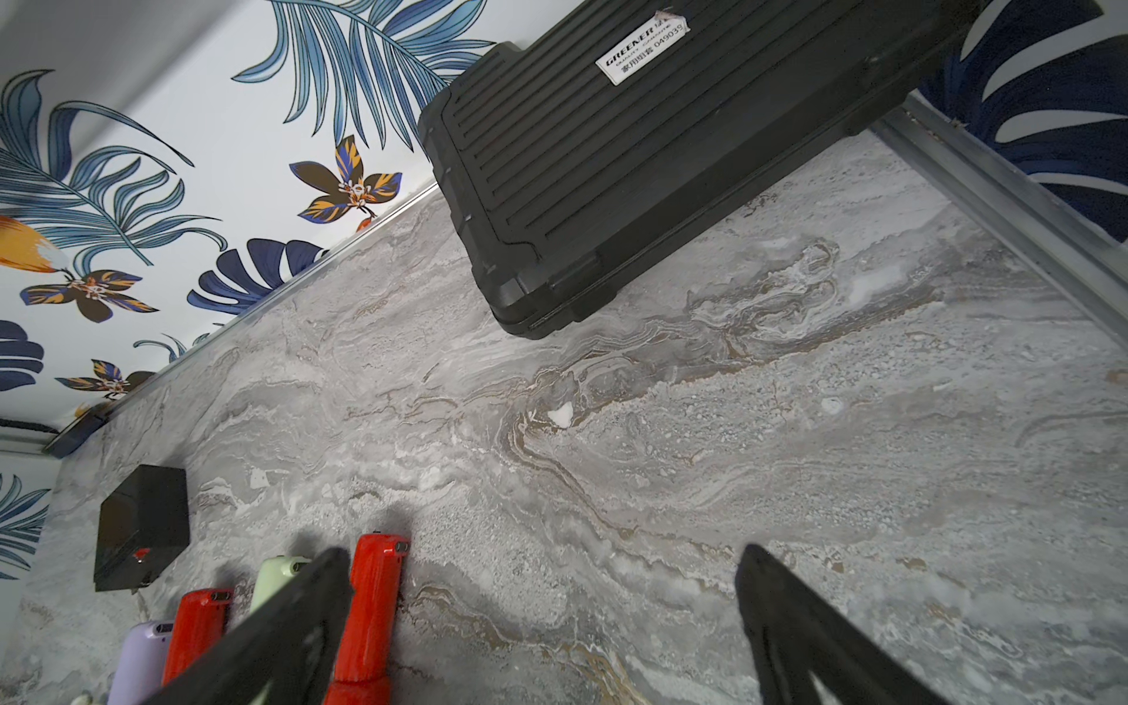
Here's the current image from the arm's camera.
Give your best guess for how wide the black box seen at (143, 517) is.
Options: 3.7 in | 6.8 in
3.7 in

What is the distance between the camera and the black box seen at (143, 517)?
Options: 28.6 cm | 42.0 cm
42.0 cm

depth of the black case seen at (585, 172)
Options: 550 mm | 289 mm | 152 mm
289 mm

